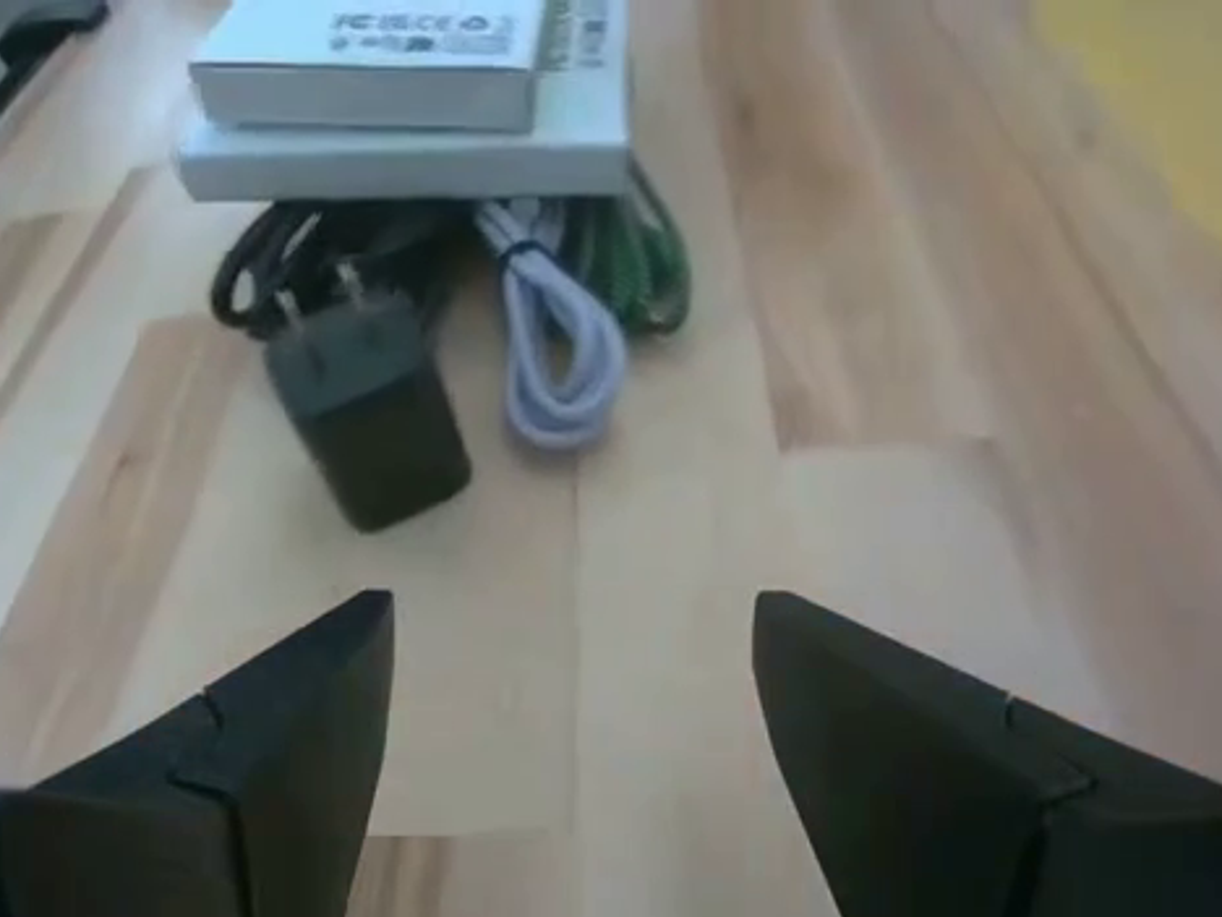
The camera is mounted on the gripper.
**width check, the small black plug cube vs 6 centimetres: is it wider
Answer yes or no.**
No

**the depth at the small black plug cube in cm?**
16.5 centimetres

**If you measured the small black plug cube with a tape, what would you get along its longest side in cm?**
4.8 centimetres

